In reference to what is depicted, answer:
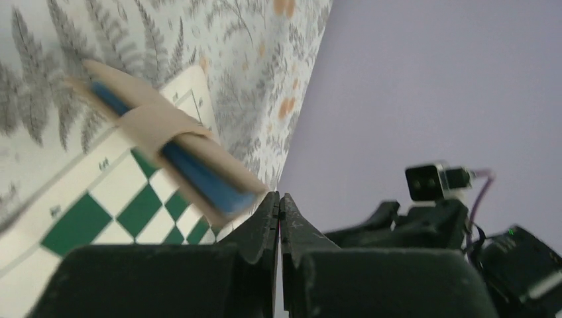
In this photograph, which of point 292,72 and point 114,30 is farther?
point 292,72

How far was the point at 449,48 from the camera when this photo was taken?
21.10 inches

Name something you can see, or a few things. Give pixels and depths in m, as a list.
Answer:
- card holder [179, 152]: 0.149 m

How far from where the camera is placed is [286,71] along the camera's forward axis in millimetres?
445

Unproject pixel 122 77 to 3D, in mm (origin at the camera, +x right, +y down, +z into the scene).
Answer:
(-93, -49, 164)

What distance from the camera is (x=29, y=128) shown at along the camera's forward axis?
0.450 feet

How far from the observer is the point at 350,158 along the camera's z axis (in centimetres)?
60.9

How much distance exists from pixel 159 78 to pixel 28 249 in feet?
0.425

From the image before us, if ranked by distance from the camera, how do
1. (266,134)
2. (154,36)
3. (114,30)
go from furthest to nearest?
(266,134) > (154,36) > (114,30)

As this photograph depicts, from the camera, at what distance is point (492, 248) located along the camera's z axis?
279 mm

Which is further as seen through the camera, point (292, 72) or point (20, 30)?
point (292, 72)

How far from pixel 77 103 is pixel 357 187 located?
54.0 centimetres

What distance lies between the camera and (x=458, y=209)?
24.7 centimetres

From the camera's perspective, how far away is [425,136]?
564mm

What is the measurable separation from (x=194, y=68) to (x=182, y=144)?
0.114 m

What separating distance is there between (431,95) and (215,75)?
45.8cm

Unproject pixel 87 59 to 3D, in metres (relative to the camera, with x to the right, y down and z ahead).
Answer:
(-0.105, -0.056, 0.153)

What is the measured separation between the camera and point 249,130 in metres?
0.383
